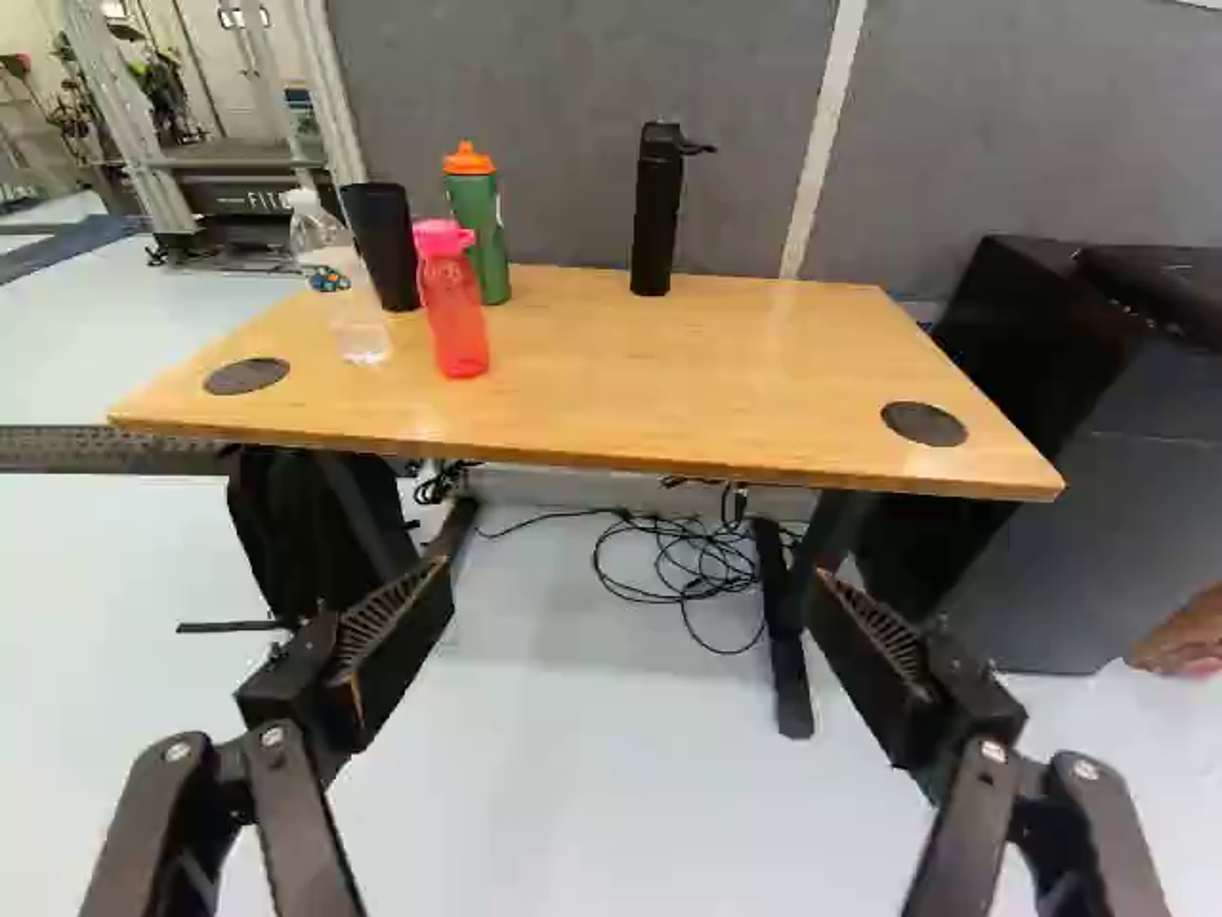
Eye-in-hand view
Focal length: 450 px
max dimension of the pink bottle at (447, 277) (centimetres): 17.8
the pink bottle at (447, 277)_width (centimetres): 6.5
